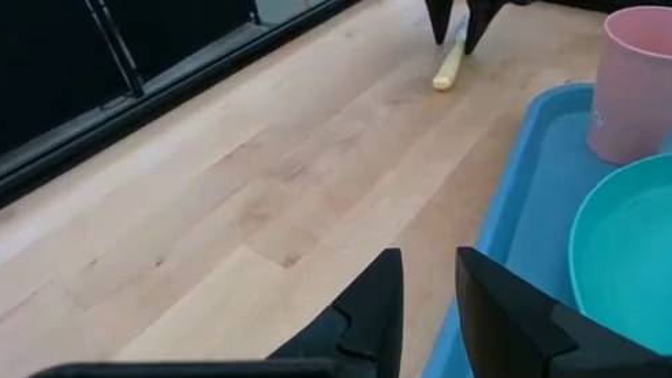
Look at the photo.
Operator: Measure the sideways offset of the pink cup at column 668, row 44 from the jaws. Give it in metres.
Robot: 0.207 m right.
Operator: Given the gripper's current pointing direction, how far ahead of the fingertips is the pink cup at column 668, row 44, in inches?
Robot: 10.0 in.
